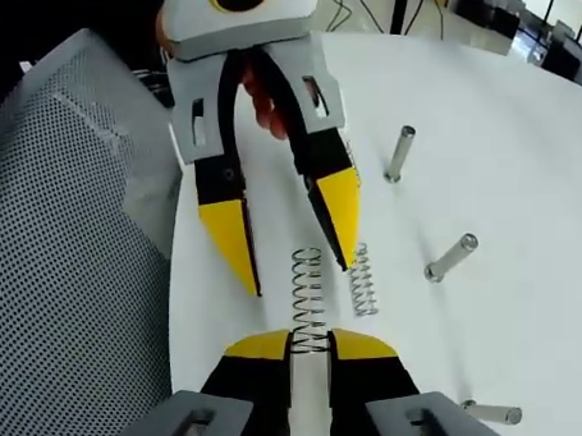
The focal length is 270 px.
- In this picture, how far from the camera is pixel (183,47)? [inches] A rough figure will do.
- Approximately 4 inches.
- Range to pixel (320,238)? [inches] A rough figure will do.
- That's 8 inches.
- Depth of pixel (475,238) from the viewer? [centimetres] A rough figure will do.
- Around 14 centimetres.
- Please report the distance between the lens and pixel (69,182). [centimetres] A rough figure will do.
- Maybe 16 centimetres.
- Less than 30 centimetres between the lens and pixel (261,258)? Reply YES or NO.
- YES
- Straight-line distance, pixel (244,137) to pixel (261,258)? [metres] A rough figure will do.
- 0.14 metres or so.
